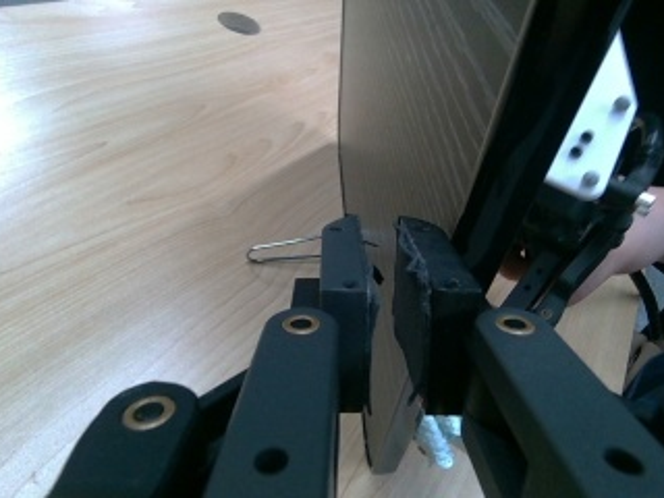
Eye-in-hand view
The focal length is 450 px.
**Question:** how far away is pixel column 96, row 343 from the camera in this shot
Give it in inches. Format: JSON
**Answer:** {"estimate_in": 9.4}

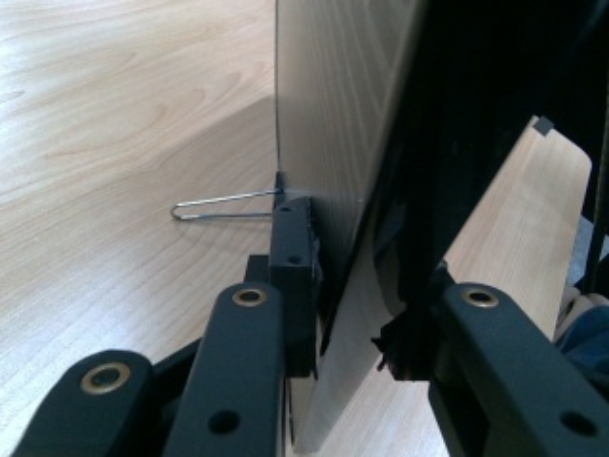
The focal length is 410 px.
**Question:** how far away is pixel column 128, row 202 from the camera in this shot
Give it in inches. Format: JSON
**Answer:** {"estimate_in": 10.4}

